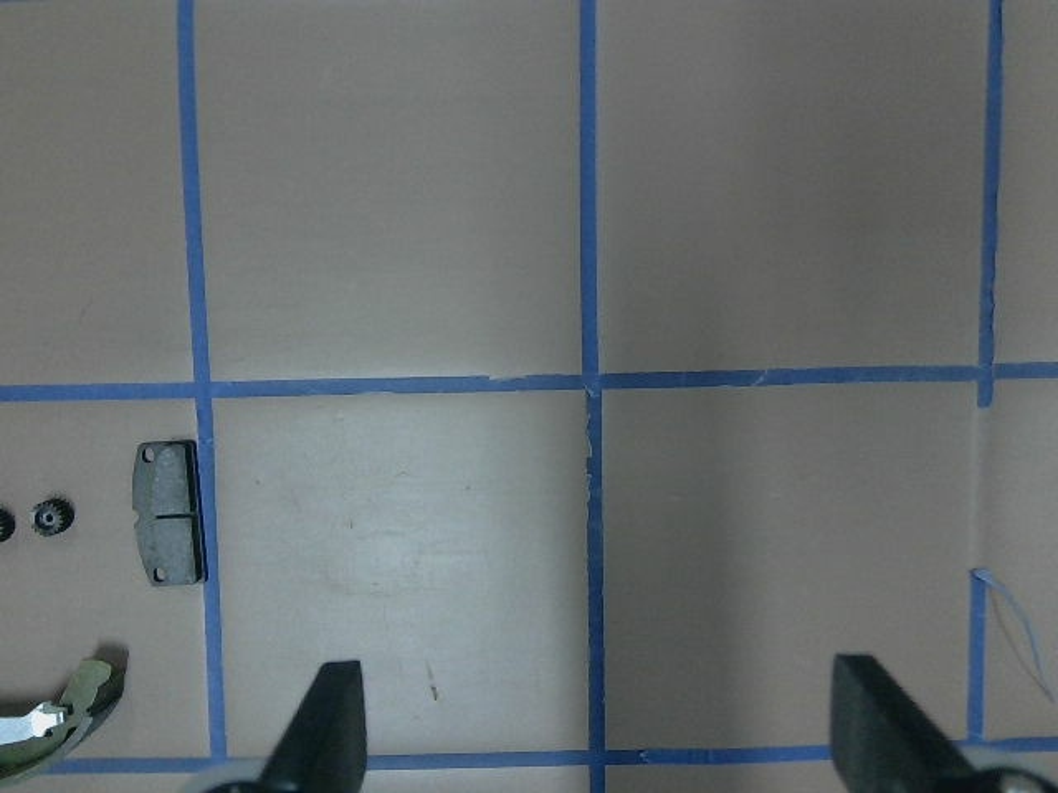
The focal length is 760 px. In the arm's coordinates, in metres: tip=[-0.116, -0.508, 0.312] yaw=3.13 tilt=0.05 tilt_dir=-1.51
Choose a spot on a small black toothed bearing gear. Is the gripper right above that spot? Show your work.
Small black toothed bearing gear: pixel (53, 516)
Where the gripper would land: (556, 464)
Gap right in the picture ≈ -0.309 m
Gap up in the picture ≈ -0.029 m
Picture right, in the arm's axes = (cos(yaw), sin(yaw)) = (cos(3.13), sin(3.13)) = (-1.000, 0.012)
Picture up, in the arm's axes = (-sin(yaw), cos(yaw)) = (-0.012, -1.000)
Move = gap right × picture right + gap up × picture up = -0.309 × (-1.000, 0.012) + (-0.029) × (-0.012, -1.000) = (0.309, 0.025) m
Goal = tip + move = (-0.116, -0.508) + (0.309, 0.025) = (0.193, -0.483) m
Length of the move = √(0.309² + 0.025²) = 0.310 m
Lined up (within 0.02 m)? 0.310 ≥ 0.02, so no
